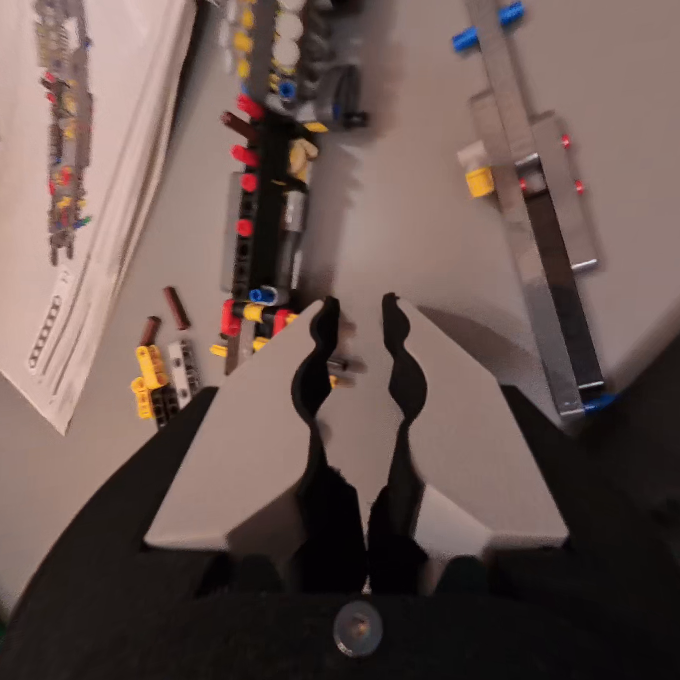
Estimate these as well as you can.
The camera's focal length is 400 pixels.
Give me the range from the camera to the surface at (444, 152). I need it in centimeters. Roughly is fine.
Approximately 15 cm.
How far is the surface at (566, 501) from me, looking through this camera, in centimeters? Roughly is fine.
Approximately 7 cm.
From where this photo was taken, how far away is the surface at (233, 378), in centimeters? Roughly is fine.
Approximately 10 cm.
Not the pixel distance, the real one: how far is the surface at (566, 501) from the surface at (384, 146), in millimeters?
Approximately 145 mm.
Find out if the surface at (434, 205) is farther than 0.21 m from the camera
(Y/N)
N.
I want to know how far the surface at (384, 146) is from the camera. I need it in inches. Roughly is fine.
Approximately 6 in.
